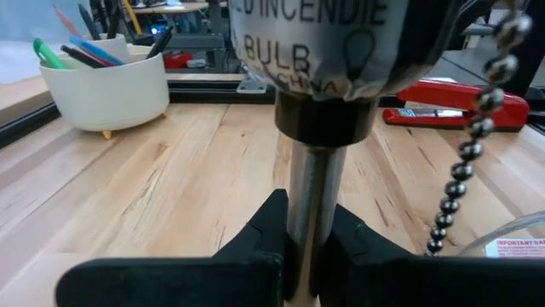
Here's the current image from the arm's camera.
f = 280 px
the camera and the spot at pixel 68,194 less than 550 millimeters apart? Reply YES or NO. YES
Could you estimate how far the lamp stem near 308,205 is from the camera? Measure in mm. 66 millimeters
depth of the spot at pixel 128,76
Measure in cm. 35.3 centimeters
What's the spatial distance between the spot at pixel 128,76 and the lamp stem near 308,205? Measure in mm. 365 millimeters
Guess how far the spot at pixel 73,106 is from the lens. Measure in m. 0.350 meters
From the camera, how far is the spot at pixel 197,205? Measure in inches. 10.3 inches
